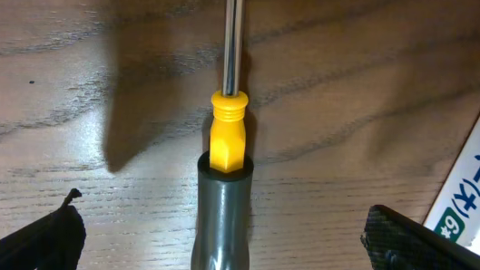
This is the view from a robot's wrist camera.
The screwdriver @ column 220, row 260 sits 2.0 cm from the gripper's fingertips.
